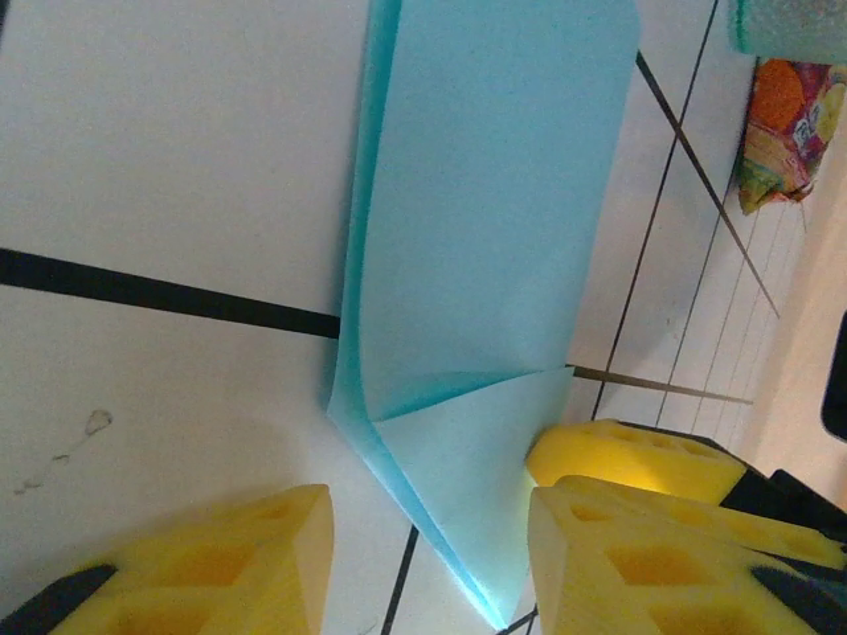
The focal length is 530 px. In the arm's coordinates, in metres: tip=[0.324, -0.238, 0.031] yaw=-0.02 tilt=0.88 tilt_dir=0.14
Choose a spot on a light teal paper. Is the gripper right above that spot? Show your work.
Light teal paper: at (492, 98)
Where the gripper would land: (348, 465)
Gap right in the image ≈ 0.044 m
Gap up in the image ≈ 0.072 m
Image right, in the arm's axes = (cos(yaw), sin(yaw)) = (cos(-0.02), sin(-0.02)) = (1.000, -0.020)
Image up, in the arm's axes = (-sin(yaw), cos(yaw)) = (0.020, 1.000)
Move = gap right × image right + gap up × image up = 0.044 × (1.000, -0.020) + 0.072 × (0.020, 1.000) = (0.045, 0.071) m
New position = tip + move = (0.324, -0.238) + (0.045, 0.071) = (0.369, -0.167) m
Length of the move = √(0.045² + 0.071²) = 0.084 m
Lined up (within 0.02 m)? 0.084 ≥ 0.02, so no
